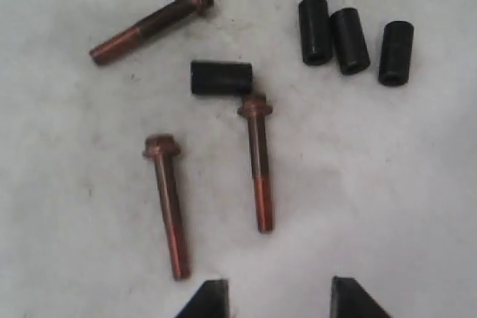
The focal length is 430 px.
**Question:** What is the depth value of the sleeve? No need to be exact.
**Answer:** I'd estimate 23 cm.

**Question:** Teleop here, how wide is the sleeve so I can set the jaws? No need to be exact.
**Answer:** The sleeve: about 2 cm.

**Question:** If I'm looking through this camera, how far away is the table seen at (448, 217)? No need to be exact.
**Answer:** Roughly 26 cm from the viewpoint.

